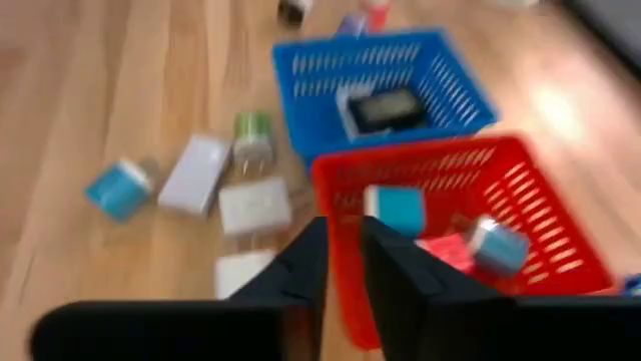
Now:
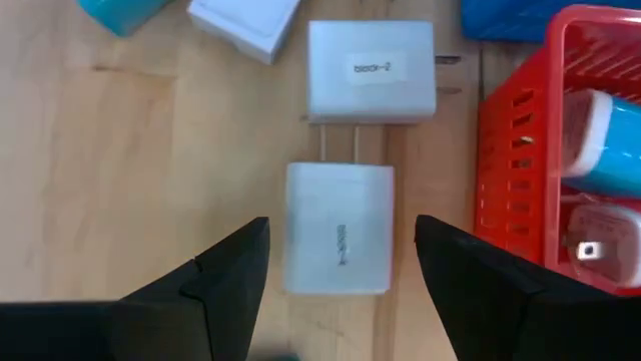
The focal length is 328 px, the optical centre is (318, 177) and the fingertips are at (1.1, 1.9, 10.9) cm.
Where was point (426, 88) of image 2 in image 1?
[283, 207]
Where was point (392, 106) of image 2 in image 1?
[266, 219]
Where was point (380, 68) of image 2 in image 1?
[258, 203]
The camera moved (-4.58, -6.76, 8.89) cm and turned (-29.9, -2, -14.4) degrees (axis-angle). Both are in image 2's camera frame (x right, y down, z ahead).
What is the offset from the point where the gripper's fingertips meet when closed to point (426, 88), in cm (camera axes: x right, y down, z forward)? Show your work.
Match in image 1: (283, 207)
Lens distortion: small
Without the rotation = (283, 207) rotated by (29.9, 2, 14.4) degrees = (308, 19)
Shift in x = 308 - 426 = -118 px
Pixels from centre = 308 - 318 = -10 px
Depth = (focal length · move right - pixels from centre · move ahead) / shift = (328 · (-4.58) - (-10) · 8.89) / (-118) = (-1502.24 - (-88.9)) / (-118) = -1413.34 / (-118) = 12.0 cm
Right of the camera = (x - centre x) · depth / focal length = (426 - 318) · 12.0 / 328 = 4.0 cm
Down from the camera = (y - centre y) · depth / focal length = (88 - 177) · 12.0 / 328 = -3.3 cm
From the fingertips = (right, down, depth) - fingertips = (4.0, -3.3, 12.0) - (1.1, 1.9, 10.9) = (2.9, -5.2, 1.1) cm
Between the fingers? no
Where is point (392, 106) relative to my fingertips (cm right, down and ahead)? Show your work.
Match in image 1: (266, 219)
Lens distortion: small
Without the rotation = (266, 219) rotated by (29.9, 2, 14.4) degrees = (287, 28)
Shift in x = 287 - 392 = -105 px
Pixels from centre = 287 - 318 = -31 px
Depth = (focal length · move right - pixels from centre · move ahead) / shift = (328 · (-4.58) - (-31) · 8.89) / (-105) = (-1502.24 - (-275.59)) / (-105) = -1226.65 / (-105) = 11.7 cm
Right of the camera = (x - centre x) · depth / focal length = (392 - 318) · 11.7 / 328 = 2.6 cm
Down from the camera = (y - centre y) · depth / focal length = (106 - 177) · 11.7 / 328 = -2.5 cm
From the fingertips = (right, down, depth) - fingertips = (2.6, -2.5, 11.7) - (1.1, 1.9, 10.9) = (1.5, -4.4, 0.8) cm
Between the fingers? no
